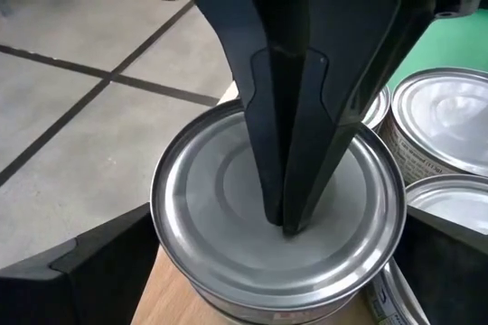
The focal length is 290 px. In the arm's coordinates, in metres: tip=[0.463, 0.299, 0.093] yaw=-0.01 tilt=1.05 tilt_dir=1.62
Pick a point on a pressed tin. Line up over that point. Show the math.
Pressed tin: pixel (239, 244)
Going straight down, the gripper lands at: (276, 215)
Gap right in the image ≈ -0.012 m
Gap up in the image ≈ -0.017 m
Image right, in the arm's axes = (cos(yaw), sin(yaw)) = (cos(-0.01), sin(-0.01)) = (1.000, -0.010)
Image up, in the arm's axes = (-sin(yaw), cos(yaw)) = (0.010, 1.000)
Move = gap right * image right + gap up * image up = -0.012 * (1.000, -0.010) + (-0.017) * (0.010, 1.000) = (-0.012, -0.017) m
Target = tip + move = (0.463, 0.299) + (-0.012, -0.017) = (0.451, 0.282) m
Distance to move = sqrt((-0.012)^2 + (-0.017)^2) = 0.021 m
Lined up before the move (within 0.02 m)? 0.021 >= 0.02, so no
